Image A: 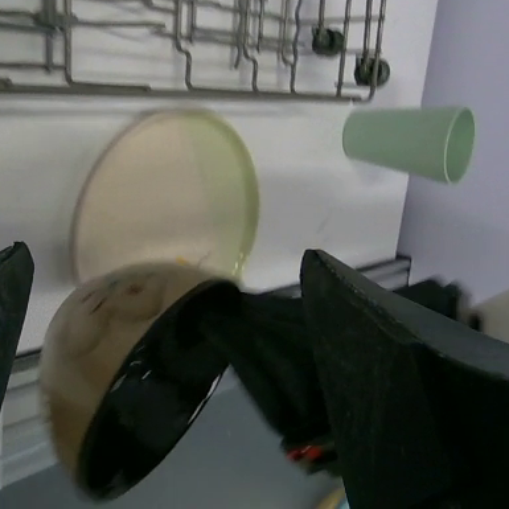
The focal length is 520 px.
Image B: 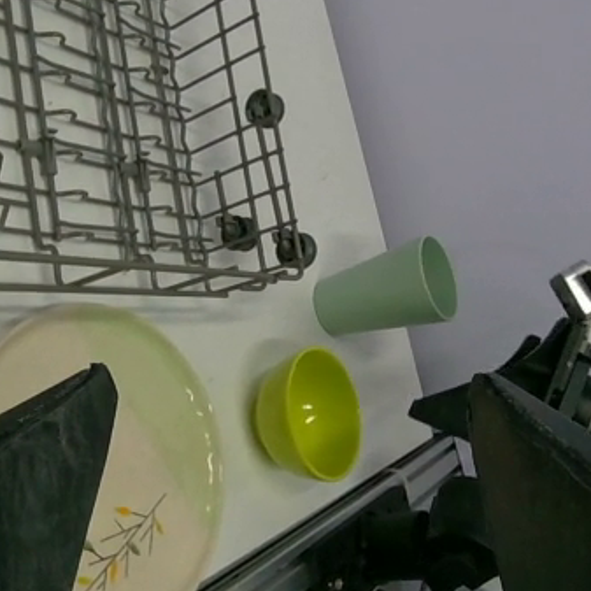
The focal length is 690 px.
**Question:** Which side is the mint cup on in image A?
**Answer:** right

